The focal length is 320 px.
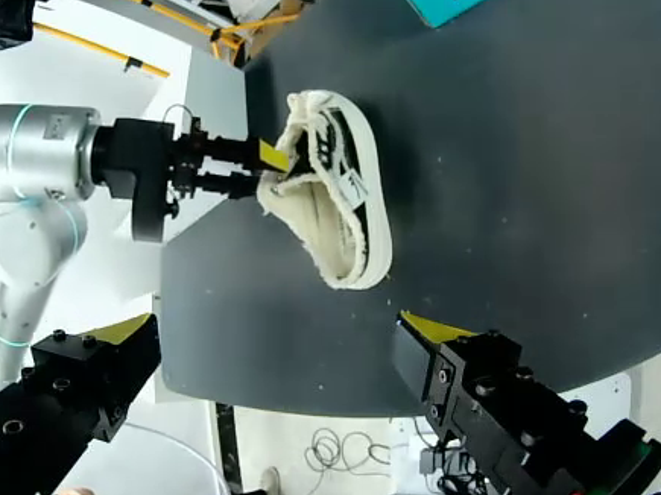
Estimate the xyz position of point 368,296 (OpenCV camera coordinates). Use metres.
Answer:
(0.042, 0.054, 0.350)

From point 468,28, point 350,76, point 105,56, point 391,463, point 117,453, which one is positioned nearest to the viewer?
point 468,28

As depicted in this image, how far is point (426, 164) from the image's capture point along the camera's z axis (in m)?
0.324

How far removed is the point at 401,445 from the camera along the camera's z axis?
0.921 m

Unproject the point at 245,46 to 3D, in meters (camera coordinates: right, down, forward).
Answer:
(-0.608, -1.529, 2.037)

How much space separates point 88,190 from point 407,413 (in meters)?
0.388

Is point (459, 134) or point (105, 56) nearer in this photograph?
point (459, 134)

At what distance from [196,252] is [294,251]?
0.936 feet

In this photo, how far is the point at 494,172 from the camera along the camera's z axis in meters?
0.274

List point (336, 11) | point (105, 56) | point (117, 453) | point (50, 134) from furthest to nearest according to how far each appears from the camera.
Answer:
point (105, 56), point (117, 453), point (336, 11), point (50, 134)

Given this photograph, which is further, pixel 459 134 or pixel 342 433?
pixel 342 433

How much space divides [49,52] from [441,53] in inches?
85.35

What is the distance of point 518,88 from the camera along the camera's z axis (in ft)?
0.840

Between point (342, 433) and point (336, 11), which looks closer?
point (336, 11)

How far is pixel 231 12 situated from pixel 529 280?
2.865 meters

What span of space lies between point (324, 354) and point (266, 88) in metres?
0.475

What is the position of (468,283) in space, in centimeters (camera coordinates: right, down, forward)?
(13.0, 3.6, 28.0)

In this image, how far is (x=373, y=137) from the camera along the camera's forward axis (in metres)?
0.360

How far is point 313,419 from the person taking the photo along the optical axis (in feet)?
4.281

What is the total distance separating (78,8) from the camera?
1.148 m

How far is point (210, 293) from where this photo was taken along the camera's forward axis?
22.08 inches

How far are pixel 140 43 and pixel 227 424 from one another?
254.4 centimetres

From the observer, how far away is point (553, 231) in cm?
23.1
